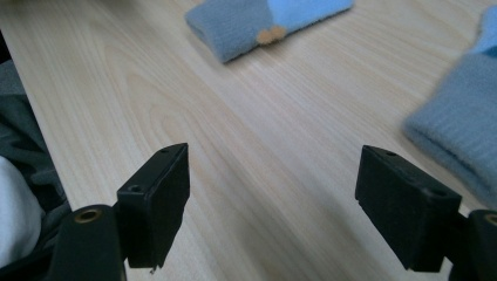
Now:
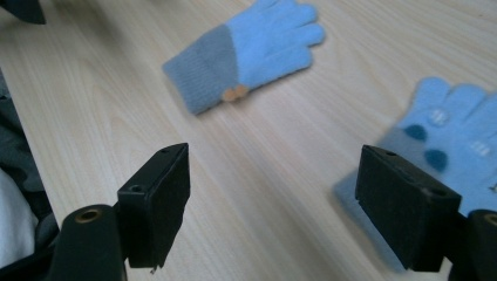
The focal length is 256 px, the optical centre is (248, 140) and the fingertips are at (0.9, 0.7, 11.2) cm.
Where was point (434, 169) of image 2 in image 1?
out of view
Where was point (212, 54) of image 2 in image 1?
[241, 1]
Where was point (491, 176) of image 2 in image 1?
out of view
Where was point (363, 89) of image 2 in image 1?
[417, 25]
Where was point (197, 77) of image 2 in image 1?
[226, 21]
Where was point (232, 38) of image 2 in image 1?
out of view
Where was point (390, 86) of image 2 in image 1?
[449, 19]
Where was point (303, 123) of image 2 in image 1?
[351, 63]
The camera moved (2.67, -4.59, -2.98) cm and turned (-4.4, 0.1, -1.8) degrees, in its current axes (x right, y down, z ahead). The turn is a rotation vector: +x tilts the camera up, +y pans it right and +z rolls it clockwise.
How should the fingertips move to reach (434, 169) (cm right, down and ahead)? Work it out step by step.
In image 1: out of view, so can't triangulate
Depth by eye ~ 14.6 cm
Right of the camera ~ 10.8 cm
Down from the camera ~ 1.7 cm
Offset = (right, down, depth) - fingertips = (10.8, 1.7, 14.6) - (0.9, 0.7, 11.2) = (9.9, 1.0, 3.4) cm
Between the fingers? no
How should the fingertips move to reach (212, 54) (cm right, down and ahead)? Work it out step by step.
In image 1: (241, 1)
Lens distortion: small
Corrected for the turn = (241, 1) rotated by (4.4, -0.1, 1.8) degrees = (245, -26)
Parallax in y = -26 - 54 = -80 px
Pixels from centre = -26 - 140 = -166 px
Depth = (focal length * move down - pixels from centre * move ahead) / parallax = (256 * (-4.59) - (-166) * (-2.98)) / (-80) = (-1175.04 - 494.68) / (-80) = -1669.72 / (-80) = 20.9 cm
Right of the camera = (x - centre x) * depth / focal length = (212 - 248) * 20.9 / 256 = -2.9 cm
Down from the camera = (y - centre y) * depth / focal length = (54 - 140) * 20.9 / 256 = -7.0 cm
Offset = (right, down, depth) - fingertips = (-2.9, -7.0, 20.9) - (0.9, 0.7, 11.2) = (-3.8, -7.7, 9.7) cm
Between the fingers? no
